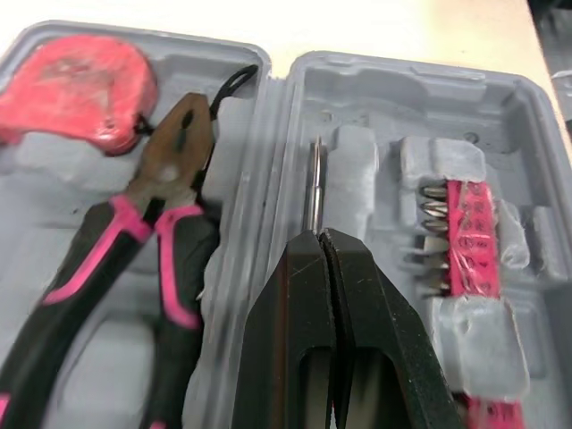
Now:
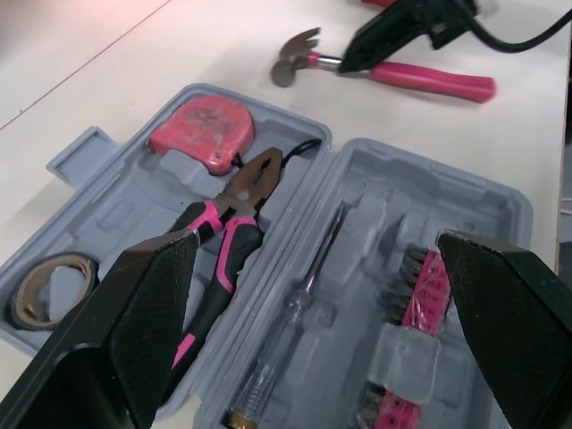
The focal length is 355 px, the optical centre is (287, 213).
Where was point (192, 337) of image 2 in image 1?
[161, 425]
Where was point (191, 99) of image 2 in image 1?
[39, 48]
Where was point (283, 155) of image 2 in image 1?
[209, 100]
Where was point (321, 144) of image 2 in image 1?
[258, 72]
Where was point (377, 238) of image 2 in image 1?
[377, 183]
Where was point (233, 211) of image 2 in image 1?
[161, 202]
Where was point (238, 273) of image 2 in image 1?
[199, 296]
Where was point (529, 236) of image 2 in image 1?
[557, 129]
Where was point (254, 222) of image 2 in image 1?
[198, 211]
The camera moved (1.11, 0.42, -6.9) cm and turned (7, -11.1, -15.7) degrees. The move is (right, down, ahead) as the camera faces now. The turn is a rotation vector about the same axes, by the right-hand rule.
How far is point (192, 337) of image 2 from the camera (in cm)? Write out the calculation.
Same point in image 1: (161, 425)
Lens distortion: small
Corrected for the turn = (161, 425) rotated by (-7, 11.1, 15.7) degrees = (169, 437)
Shift in y = 437 - 337 = 100 px
Pixels from centre = 437 - 213 = 224 px
Depth = (focal length · move down - pixels from centre · move ahead) / shift = (355 · 0.42 - 224 · (-6.9)) / 100 = (149.1 - (-1545.6)) / 100 = 1694.7 / 100 = 16.9 cm
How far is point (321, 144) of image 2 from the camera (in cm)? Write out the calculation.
Same point in image 1: (258, 72)
Lens distortion: small
Corrected for the turn = (258, 72) rotated by (-7, 11.1, 15.7) degrees = (359, 125)
Shift in x = 359 - 321 = 38 px
Pixels from centre = 359 - 287 = 72 px
Depth = (focal length · move right - pixels from centre · move ahead) / shift = (355 · 1.11 - 72 · (-6.9)) / 38 = (394.05 - (-496.8)) / 38 = 890.85 / 38 = 23.4 cm
